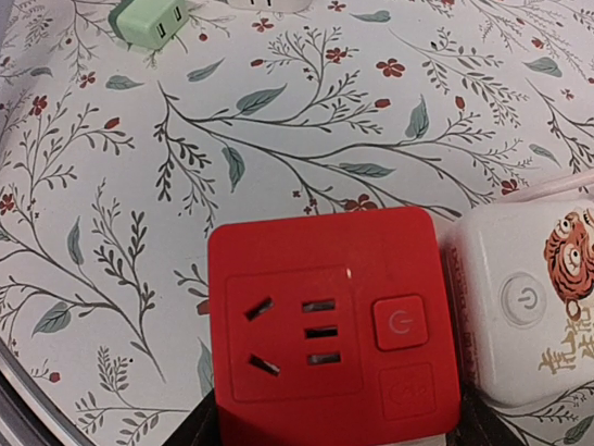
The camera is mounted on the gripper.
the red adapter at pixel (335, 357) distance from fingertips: 2.3 cm
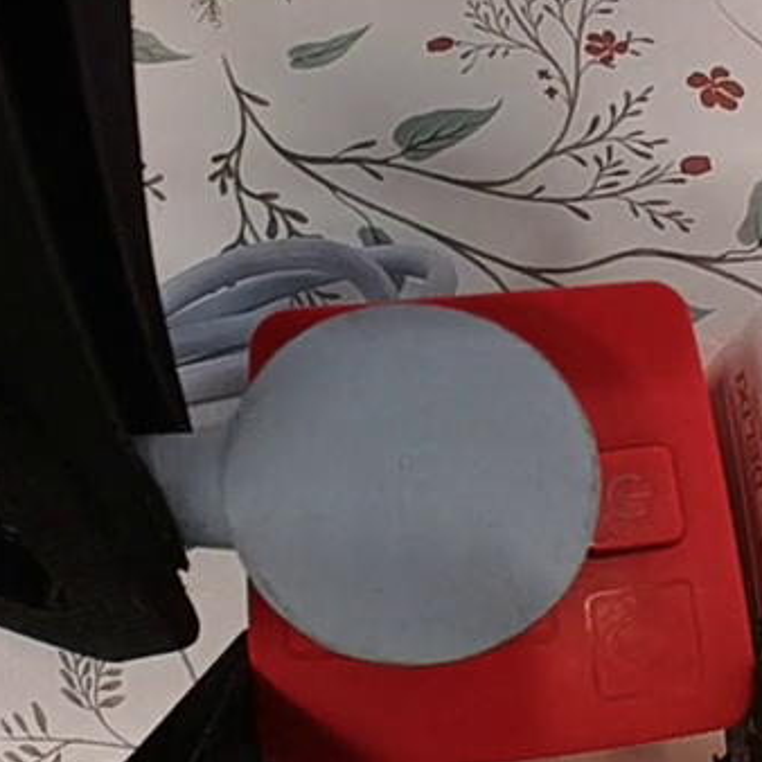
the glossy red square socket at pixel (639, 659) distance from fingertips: 2.3 cm
